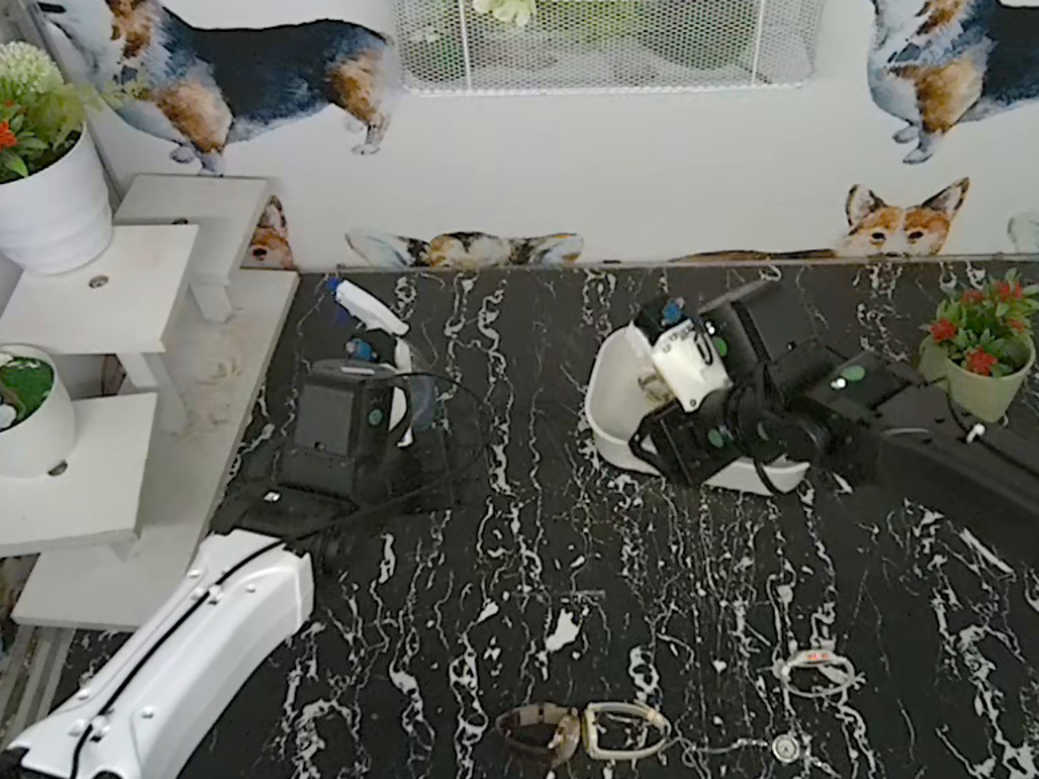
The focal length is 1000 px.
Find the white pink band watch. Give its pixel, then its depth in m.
(806, 672), 0.910 m
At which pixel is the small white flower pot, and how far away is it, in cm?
(8, 408), 80.9 cm
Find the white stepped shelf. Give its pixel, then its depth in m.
(107, 535), 0.827 m
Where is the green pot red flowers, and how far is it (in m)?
(978, 346), 1.009 m
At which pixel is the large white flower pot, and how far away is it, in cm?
(12, 134), 82.1 cm
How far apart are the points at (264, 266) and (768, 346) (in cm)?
79.5
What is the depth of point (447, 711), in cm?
89.2
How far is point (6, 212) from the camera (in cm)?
86.4
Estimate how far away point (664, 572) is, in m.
0.983
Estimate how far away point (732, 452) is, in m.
0.769
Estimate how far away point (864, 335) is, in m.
1.178
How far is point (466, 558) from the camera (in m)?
0.992
